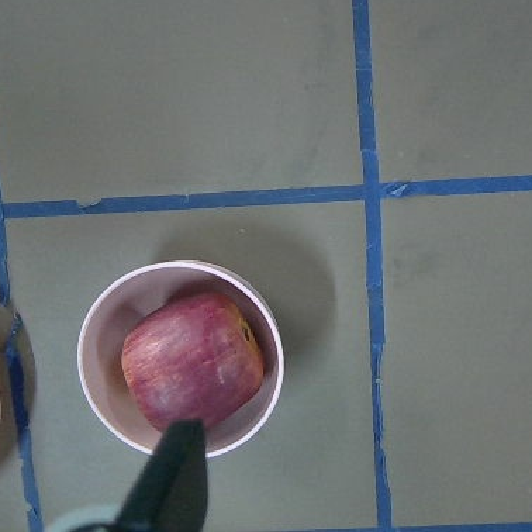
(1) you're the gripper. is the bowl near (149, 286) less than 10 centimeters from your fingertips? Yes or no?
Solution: no
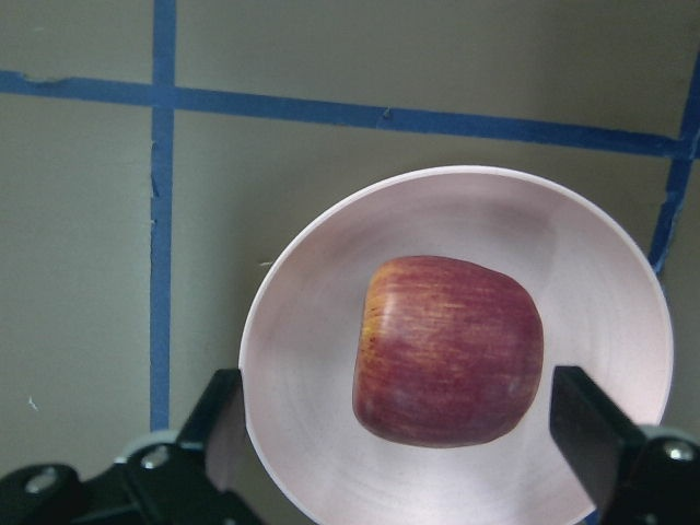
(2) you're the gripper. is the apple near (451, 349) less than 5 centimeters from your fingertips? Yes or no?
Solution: yes
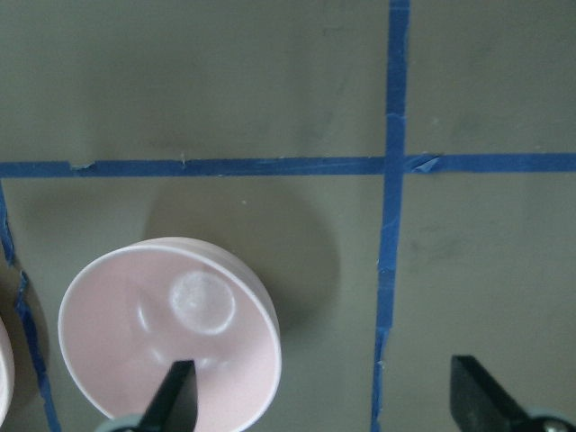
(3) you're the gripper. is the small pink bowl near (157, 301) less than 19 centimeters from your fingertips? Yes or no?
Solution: yes
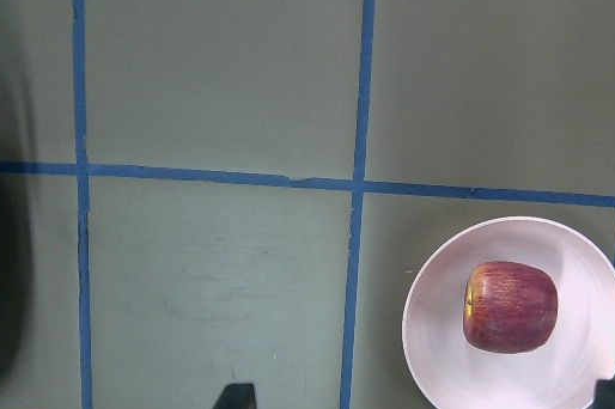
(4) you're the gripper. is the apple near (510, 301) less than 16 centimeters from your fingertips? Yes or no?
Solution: no
